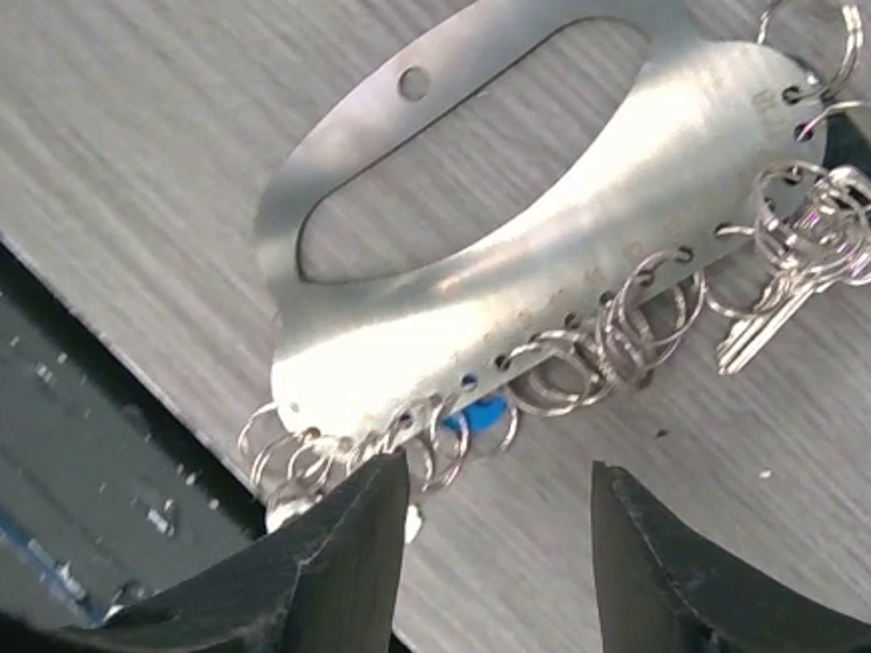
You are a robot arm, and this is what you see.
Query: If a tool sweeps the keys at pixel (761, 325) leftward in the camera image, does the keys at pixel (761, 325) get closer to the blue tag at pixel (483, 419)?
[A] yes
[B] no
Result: [A]
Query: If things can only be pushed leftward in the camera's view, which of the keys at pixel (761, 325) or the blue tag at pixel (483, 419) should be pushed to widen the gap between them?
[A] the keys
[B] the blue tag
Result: [B]
